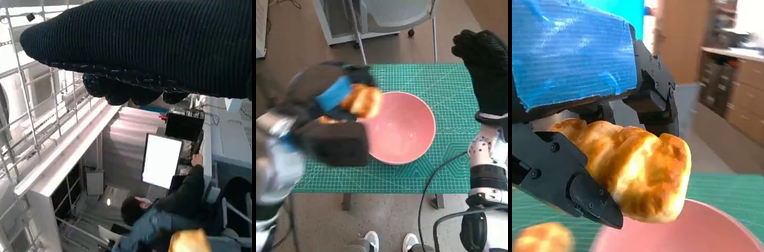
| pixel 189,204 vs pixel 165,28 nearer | Pixel 165,28. |
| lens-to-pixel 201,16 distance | 5.6 centimetres. |
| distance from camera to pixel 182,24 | 5.8 centimetres. |
